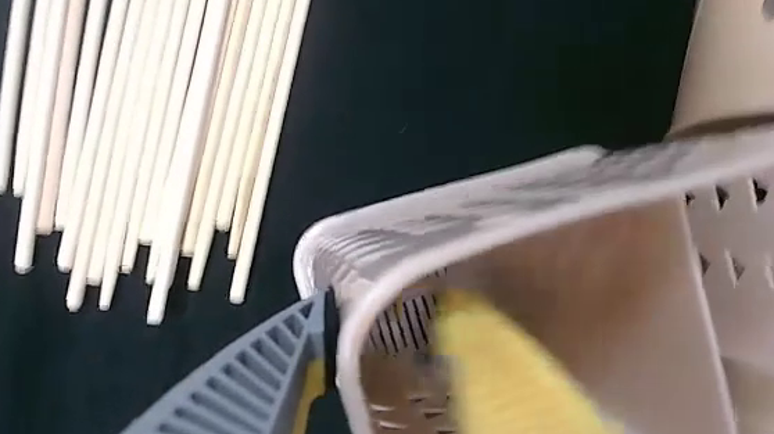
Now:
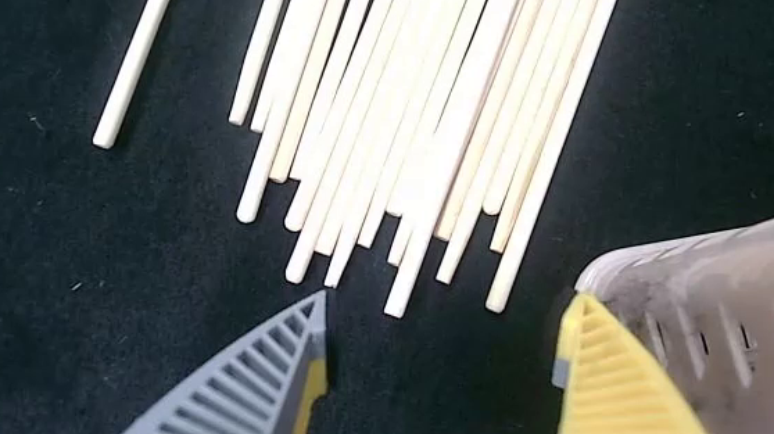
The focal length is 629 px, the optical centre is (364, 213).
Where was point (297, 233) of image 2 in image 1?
[69, 273]
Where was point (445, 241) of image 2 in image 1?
[189, 258]
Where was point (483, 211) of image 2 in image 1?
[216, 229]
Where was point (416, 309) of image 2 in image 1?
[173, 316]
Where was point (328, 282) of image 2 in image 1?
[101, 306]
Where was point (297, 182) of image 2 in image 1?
[60, 232]
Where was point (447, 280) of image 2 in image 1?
[196, 288]
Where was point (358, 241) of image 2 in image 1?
[121, 270]
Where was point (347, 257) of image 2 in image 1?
[114, 284]
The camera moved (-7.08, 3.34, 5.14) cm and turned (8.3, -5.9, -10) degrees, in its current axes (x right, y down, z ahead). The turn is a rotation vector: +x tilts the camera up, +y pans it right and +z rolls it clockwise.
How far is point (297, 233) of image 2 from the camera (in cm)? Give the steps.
In image 1: (69, 273)
Lens distortion: small
Corrected for the turn = (69, 273) rotated by (-8.3, 5.9, 10) degrees = (126, 316)
Disparity in x = 126 - 297 = -171 px
Pixels from centre = 126 - 364 = -238 px
Depth = (focal length × move right - pixels from centre × move ahead) / disparity = (629 × (-7.08) - (-238) × 5.14) / (-171) = (-4453.32 - (-1223.32)) / (-171) = -3230 / (-171) = 18.9 cm
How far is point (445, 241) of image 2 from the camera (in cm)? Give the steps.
In image 1: (189, 258)
Lens distortion: small
Corrected for the turn = (189, 258) rotated by (-8.3, 5.9, 10) degrees = (241, 323)
Disparity in x = 241 - 445 = -204 px
Pixels from centre = 241 - 364 = -123 px
Depth = (focal length × move right - pixels from centre × move ahead) / disparity = (629 × (-7.08) - (-123) × 5.14) / (-204) = (-4453.32 - (-632.22)) / (-204) = -3821.1 / (-204) = 18.7 cm
